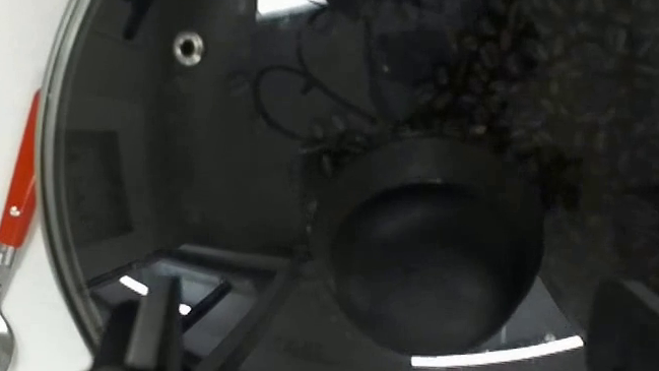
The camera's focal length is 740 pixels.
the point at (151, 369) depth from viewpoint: 12 centimeters.
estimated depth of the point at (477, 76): 31 centimeters.
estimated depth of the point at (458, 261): 18 centimeters.
